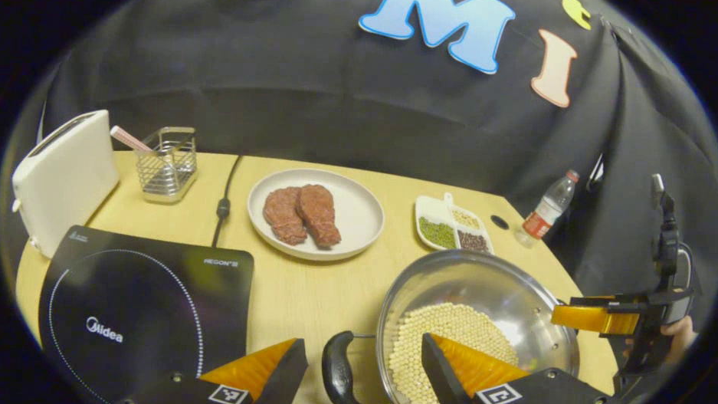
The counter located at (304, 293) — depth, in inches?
10.2 in.
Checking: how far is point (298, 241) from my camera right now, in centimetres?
Point (298, 241) sits about 31.0 cm away.
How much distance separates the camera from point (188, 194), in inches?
Close to 13.9 in.
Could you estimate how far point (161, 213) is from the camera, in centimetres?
Approximately 29.7 cm.
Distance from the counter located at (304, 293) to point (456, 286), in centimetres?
About 19.2 cm, straight-line.
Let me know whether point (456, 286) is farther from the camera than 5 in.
yes
